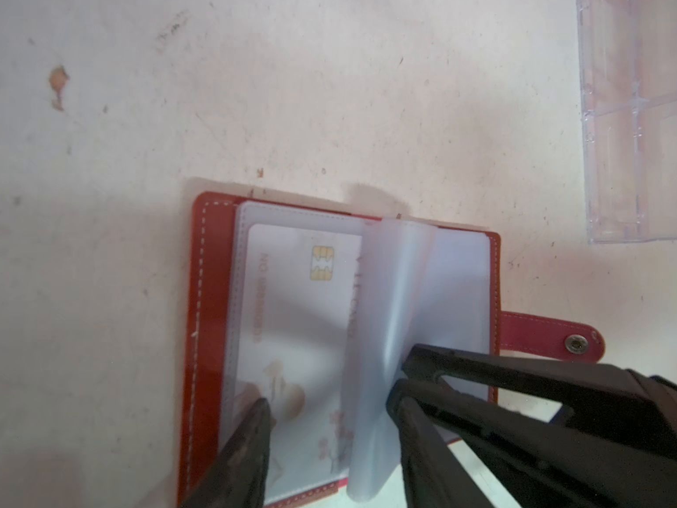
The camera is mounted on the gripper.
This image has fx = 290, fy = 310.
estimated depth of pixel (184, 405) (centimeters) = 9
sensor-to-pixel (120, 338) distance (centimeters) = 8
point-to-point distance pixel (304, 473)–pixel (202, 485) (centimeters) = 6
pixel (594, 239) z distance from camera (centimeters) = 24
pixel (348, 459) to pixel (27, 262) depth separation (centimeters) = 5
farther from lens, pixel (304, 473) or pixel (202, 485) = pixel (304, 473)
